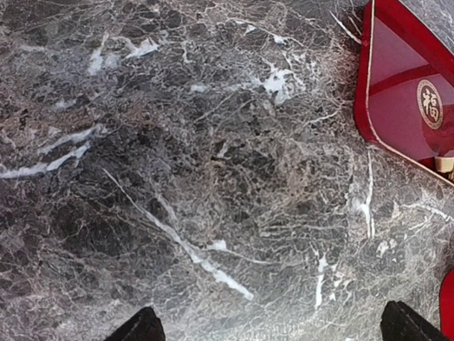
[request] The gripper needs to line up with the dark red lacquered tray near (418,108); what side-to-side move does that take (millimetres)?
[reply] 151 mm right
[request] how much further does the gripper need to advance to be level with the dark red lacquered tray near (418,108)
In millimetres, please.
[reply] ~213 mm
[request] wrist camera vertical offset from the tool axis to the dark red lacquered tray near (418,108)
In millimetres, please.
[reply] 29 mm up
